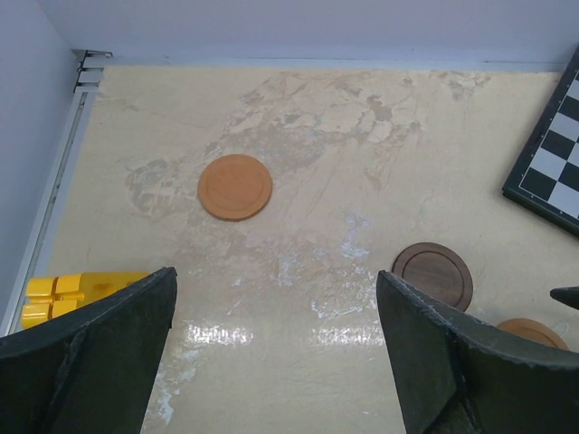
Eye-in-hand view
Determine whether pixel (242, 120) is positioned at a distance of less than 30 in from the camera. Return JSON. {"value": true}
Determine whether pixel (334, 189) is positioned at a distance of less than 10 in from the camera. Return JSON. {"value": false}
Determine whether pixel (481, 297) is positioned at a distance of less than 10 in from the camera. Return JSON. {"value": false}
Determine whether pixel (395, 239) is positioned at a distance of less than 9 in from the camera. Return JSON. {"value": false}
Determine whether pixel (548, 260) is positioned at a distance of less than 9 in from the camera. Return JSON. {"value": false}
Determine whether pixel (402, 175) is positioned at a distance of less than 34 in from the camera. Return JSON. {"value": true}
